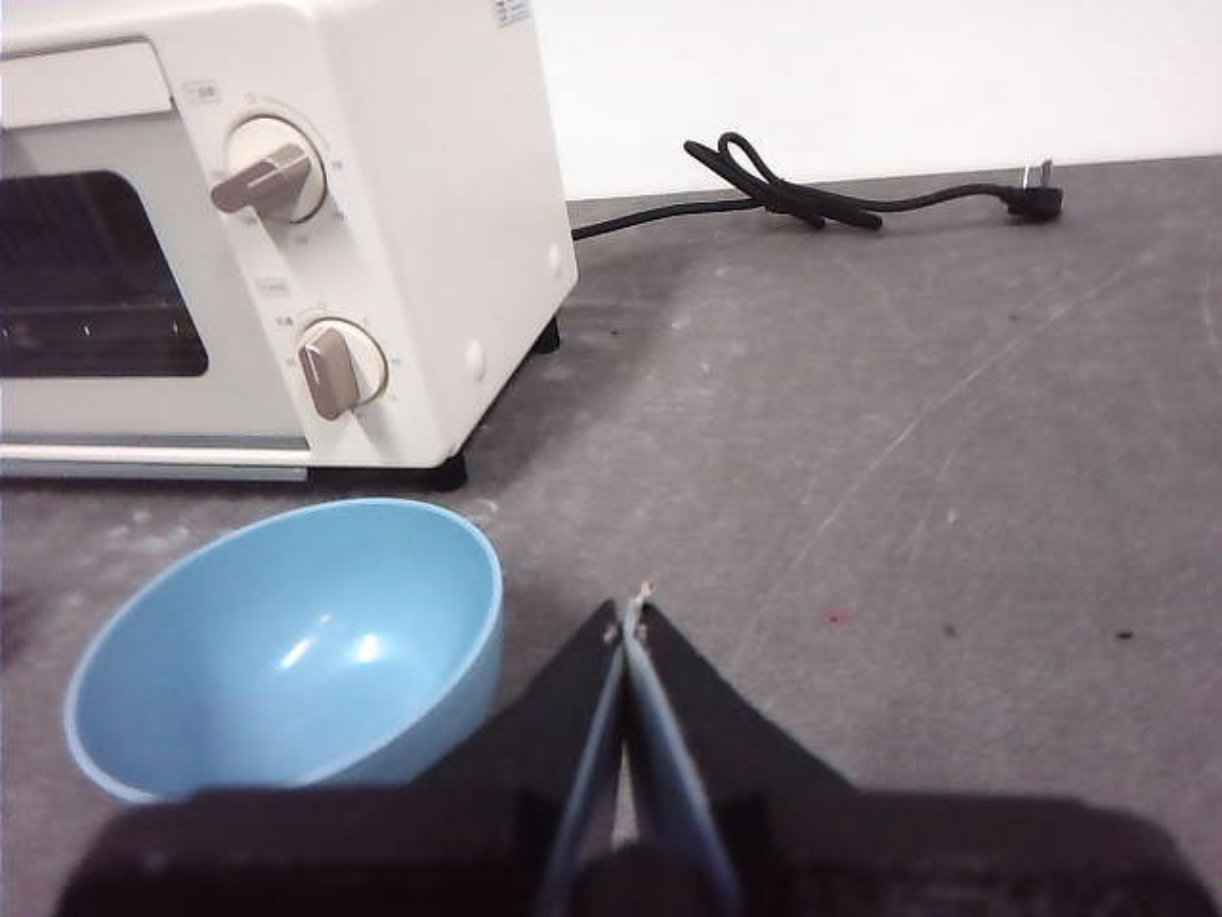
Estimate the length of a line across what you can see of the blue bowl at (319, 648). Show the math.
True size ≈ 12.3 cm
Opposite edges: (80, 663), (500, 631)
Apparent size = √((500 − 80)² + (663 − 631)²) = 421 px
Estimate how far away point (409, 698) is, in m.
0.29
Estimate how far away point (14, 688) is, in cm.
32.8
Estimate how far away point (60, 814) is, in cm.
27.6
